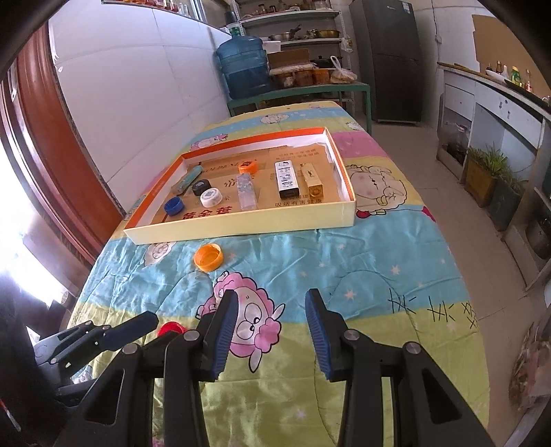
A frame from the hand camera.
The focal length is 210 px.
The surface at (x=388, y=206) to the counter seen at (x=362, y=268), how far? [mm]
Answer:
Looks like 96 mm.
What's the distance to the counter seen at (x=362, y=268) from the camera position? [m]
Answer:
Its depth is about 0.175 m.
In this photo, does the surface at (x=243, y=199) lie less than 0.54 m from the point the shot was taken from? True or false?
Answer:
true
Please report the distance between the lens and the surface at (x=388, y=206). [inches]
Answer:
Around 8.6 in.
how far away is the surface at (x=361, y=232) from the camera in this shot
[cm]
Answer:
Approximately 20.2 cm.
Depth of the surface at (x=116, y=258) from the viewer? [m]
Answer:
About 0.259 m.
